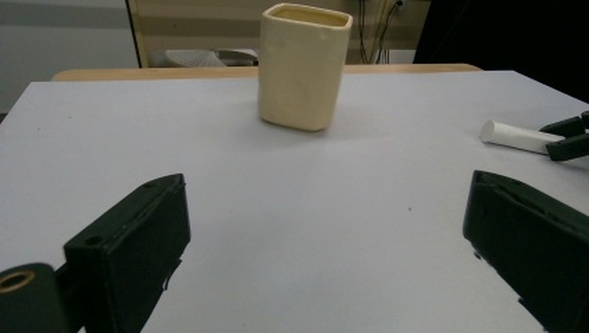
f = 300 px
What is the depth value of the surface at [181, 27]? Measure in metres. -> 1.267 m
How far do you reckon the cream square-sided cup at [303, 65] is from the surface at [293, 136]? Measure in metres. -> 0.075 m
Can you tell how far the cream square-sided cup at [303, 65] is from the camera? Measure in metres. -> 0.278 m
